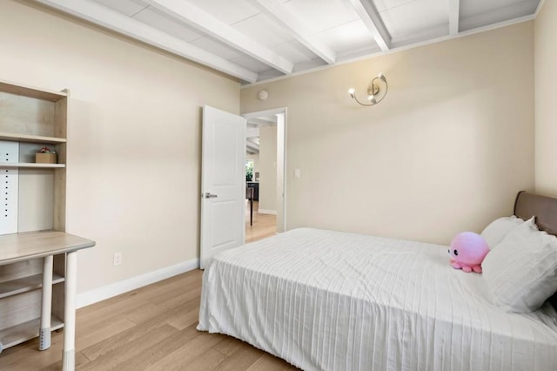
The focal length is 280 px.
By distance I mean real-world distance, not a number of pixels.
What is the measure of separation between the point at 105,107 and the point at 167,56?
37.8 inches

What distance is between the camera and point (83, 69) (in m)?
2.44

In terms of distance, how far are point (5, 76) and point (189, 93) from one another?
163cm

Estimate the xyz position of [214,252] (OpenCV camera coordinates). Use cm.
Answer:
(-83, 87, 358)

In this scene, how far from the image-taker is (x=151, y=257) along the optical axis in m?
3.03

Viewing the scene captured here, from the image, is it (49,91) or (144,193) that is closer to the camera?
(49,91)

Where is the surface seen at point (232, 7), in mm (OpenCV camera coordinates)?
(-391, -1524, 2367)

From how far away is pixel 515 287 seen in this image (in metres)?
1.27

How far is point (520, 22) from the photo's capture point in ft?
7.73

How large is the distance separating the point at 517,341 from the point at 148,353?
200cm

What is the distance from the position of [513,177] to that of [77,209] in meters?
3.80

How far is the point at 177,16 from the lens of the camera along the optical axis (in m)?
2.29

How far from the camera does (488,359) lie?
1158mm

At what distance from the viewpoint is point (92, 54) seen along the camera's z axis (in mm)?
2494

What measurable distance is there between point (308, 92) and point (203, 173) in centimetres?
166

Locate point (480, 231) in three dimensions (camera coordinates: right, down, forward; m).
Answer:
(1.86, 0.42, 2.54)

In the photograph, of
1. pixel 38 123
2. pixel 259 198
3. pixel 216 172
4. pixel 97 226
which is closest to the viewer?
pixel 38 123

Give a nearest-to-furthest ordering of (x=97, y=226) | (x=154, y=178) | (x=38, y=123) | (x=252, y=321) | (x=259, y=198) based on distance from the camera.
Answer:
(x=252, y=321)
(x=38, y=123)
(x=97, y=226)
(x=154, y=178)
(x=259, y=198)

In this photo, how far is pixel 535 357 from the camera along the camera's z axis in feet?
3.58

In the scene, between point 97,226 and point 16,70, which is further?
point 97,226

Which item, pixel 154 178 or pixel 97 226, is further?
pixel 154 178

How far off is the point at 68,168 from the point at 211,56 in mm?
1935

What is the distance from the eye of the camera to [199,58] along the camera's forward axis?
10.3 ft
